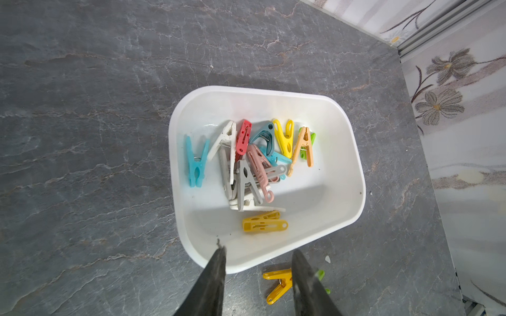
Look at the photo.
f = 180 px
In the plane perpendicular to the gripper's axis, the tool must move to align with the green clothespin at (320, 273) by 0.094m to the right and 0.174m down.
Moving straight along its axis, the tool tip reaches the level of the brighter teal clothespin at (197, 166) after 0.113m.
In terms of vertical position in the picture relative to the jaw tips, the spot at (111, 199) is further up.
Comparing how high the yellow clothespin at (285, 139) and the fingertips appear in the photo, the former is higher.
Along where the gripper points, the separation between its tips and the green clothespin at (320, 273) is 0.097m.
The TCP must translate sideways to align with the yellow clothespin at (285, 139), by 0.042m to the right.
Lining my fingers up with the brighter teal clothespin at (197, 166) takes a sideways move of 0.068m to the left.
